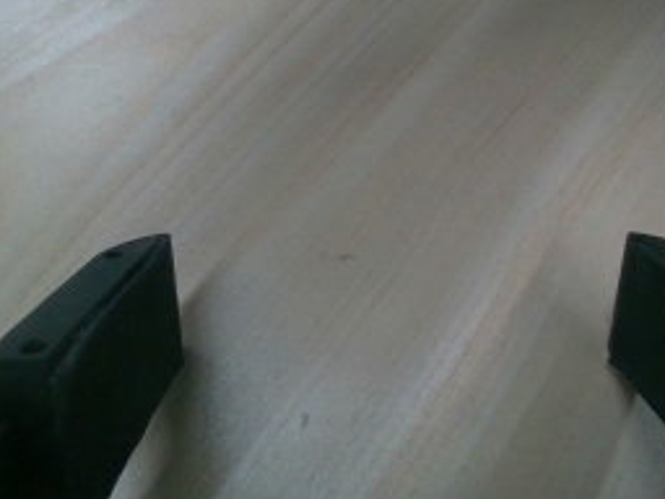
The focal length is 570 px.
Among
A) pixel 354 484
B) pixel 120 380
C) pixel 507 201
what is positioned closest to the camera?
pixel 120 380

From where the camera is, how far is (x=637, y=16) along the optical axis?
0.147m

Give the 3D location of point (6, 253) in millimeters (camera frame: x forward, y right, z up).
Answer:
(116, -67, -1)

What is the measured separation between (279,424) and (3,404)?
4.9cm

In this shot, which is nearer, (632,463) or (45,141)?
(632,463)

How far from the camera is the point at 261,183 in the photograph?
124 mm

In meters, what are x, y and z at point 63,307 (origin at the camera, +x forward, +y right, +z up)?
(0.070, -0.033, -0.007)

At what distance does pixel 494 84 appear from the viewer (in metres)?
0.136

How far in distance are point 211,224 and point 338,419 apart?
4.8cm

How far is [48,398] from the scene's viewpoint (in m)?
0.061

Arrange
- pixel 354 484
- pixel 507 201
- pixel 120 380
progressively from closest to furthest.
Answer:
pixel 120 380
pixel 354 484
pixel 507 201

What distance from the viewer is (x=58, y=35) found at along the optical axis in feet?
0.475

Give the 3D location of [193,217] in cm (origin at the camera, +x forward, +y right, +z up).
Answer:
(12.0, -2.9, 0.7)

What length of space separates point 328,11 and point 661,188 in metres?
0.092

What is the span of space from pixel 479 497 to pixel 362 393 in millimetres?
26

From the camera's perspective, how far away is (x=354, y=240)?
4.62 inches

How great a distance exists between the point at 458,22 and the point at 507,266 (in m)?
0.071

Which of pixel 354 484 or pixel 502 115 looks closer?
pixel 354 484

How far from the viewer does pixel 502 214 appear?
12.0cm

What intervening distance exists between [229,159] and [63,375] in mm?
73

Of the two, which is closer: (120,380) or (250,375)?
(120,380)

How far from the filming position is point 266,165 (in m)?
0.126

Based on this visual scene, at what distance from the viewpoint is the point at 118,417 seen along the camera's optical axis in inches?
2.89
